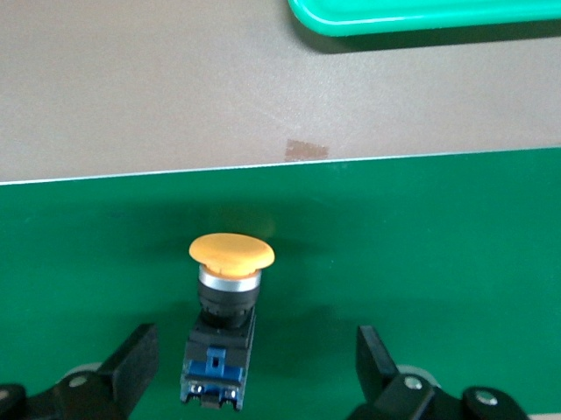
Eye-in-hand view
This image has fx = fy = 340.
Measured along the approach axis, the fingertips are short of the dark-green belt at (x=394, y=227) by 1.5 cm.
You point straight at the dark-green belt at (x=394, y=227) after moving 6.8 cm right and 5.0 cm up.
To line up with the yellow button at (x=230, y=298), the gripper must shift left.
